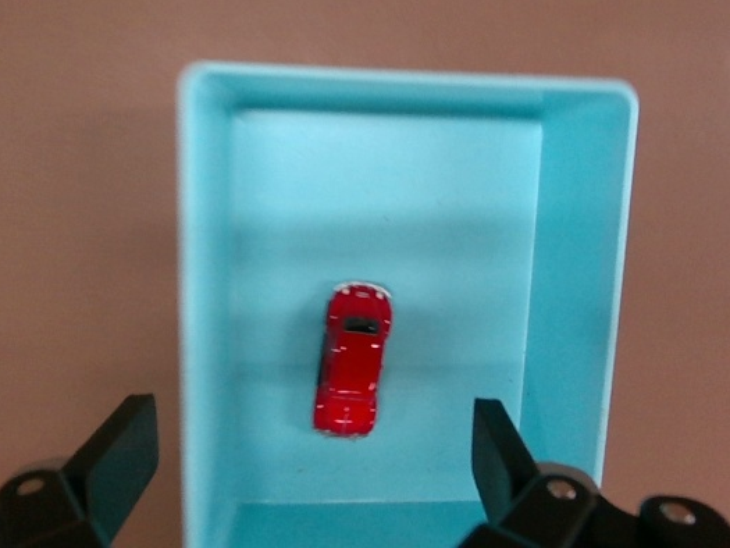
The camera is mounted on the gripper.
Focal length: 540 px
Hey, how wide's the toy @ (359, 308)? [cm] 4.2
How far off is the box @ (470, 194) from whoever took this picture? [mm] 389
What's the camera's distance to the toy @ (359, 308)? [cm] 37.0
